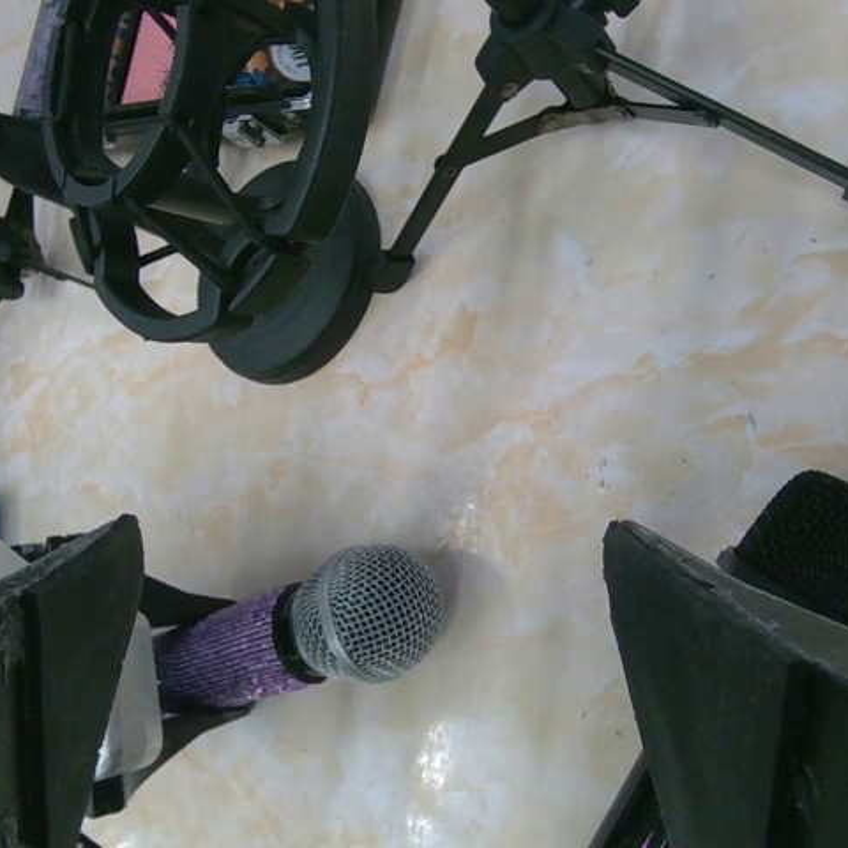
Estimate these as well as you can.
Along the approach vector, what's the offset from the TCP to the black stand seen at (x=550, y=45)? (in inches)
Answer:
6.4 in
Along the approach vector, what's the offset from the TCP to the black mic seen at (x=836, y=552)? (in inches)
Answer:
0.7 in
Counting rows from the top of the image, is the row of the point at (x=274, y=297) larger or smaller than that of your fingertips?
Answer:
Smaller
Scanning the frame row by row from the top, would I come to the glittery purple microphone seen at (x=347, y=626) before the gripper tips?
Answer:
No
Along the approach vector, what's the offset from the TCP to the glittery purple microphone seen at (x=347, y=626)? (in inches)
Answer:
1.5 in
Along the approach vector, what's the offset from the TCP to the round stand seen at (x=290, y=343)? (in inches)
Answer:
7.0 in
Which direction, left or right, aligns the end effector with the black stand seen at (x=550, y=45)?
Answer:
Right
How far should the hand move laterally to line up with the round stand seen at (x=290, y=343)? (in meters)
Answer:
0.043 m to the left
